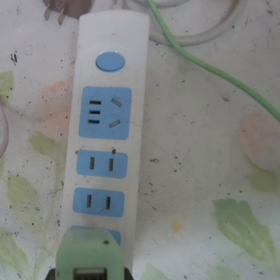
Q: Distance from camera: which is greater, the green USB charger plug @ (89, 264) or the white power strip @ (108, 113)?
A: The white power strip.
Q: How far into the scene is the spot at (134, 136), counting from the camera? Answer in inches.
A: 5.5 inches.
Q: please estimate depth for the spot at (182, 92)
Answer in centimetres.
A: 17.9 centimetres.
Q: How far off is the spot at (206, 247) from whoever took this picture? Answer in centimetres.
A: 16.1 centimetres.
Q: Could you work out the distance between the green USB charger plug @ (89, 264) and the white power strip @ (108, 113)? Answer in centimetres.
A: 9.2 centimetres.
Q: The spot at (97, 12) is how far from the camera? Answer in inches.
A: 5.9 inches.
